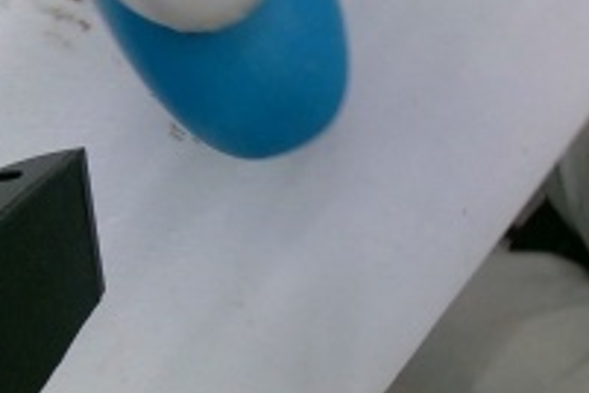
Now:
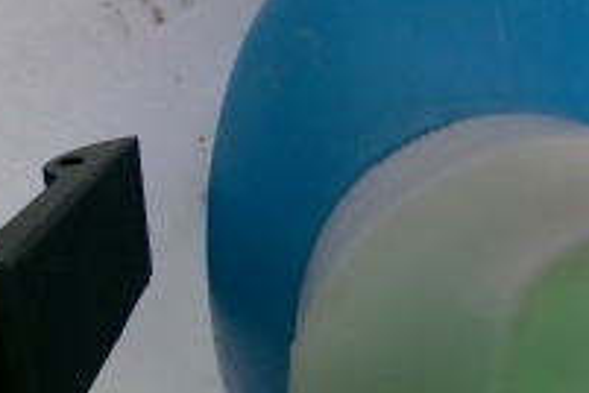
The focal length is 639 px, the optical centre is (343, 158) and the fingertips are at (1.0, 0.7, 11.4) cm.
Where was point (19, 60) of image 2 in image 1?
[7, 97]
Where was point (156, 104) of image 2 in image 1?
[111, 85]
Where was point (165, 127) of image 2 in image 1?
[124, 99]
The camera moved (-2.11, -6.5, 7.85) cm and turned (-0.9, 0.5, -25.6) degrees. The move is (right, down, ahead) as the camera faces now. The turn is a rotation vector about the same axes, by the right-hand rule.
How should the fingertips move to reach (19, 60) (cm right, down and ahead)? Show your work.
Same point in image 1: (7, 97)
Lens distortion: small
With the camera's turn undone = (7, 97) rotated by (0.9, -0.5, 25.6) degrees = (61, -55)
Parallax in y = -55 - 60 = -115 px
Pixels from centre = -55 - 158 = -213 px
Depth = (focal length × move down - pixels from centre × move ahead) / parallax = (639 × (-6.5) - (-213) × 7.85) / (-115) = (-4153.5 - (-1672.05)) / (-115) = -2481.45 / (-115) = 21.6 cm
Right of the camera ≈ -11.1 cm
Down from the camera ≈ -3.4 cm
Offset = (right, down, depth) - fingertips = (-11.1, -3.4, 21.6) - (1.0, 0.7, 11.4) = (-12.1, -4.1, 10.2) cm
Between the fingers? no
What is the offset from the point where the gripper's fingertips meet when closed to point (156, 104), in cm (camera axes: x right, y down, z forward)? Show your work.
Same point in image 1: (111, 85)
Lens distortion: small
With the camera's turn undone = (111, 85) rotated by (0.9, -0.5, 25.6) degrees = (161, -20)
Parallax in y = -20 - 104 = -124 px
Pixels from centre = -20 - 158 = -178 px
Depth = (focal length × move down - pixels from centre × move ahead) / parallax = (639 × (-6.5) - (-178) × 7.85) / (-124) = (-4153.5 - (-1397.3)) / (-124) = -2756.2 / (-124) = 22.2 cm
Right of the camera = (x - centre x) × depth / focal length = (156 - 343) × 22.2 / 639 = -6.5 cm
Down from the camera = (y - centre y) × depth / focal length = (104 - 158) × 22.2 / 639 = -1.9 cm
Offset = (right, down, depth) - fingertips = (-6.5, -1.9, 22.2) - (1.0, 0.7, 11.4) = (-7.5, -2.6, 10.8) cm
Between the fingers? no
